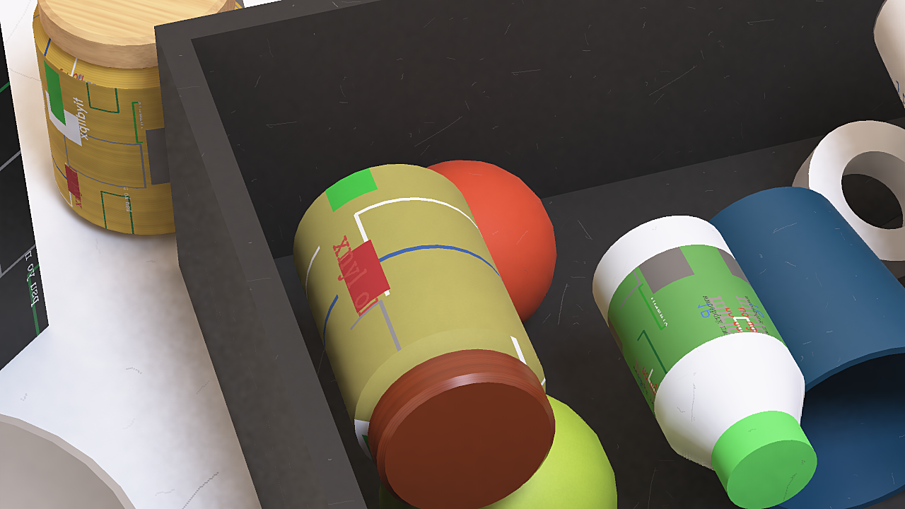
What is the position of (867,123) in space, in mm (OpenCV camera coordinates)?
(154, -49, 967)

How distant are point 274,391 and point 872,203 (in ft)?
0.98

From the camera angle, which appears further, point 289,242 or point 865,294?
point 289,242

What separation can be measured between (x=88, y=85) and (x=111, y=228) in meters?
0.07

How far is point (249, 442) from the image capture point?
895 millimetres

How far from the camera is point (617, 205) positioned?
3.288 feet

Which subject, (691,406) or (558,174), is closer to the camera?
(691,406)

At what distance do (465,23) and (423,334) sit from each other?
18.8 cm

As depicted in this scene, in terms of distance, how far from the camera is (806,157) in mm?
1021

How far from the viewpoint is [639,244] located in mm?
850

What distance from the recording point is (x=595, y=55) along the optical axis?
95.9 centimetres

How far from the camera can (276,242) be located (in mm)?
975

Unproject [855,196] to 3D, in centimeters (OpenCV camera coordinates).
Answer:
(15.6, -2.2, 100.6)

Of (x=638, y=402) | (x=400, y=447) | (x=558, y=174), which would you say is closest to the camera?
(x=400, y=447)

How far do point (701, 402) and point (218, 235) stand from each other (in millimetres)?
169

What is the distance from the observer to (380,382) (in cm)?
77.5

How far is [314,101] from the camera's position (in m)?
0.93

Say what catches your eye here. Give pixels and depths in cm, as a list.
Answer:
- bottle (707, 358): 81.0 cm
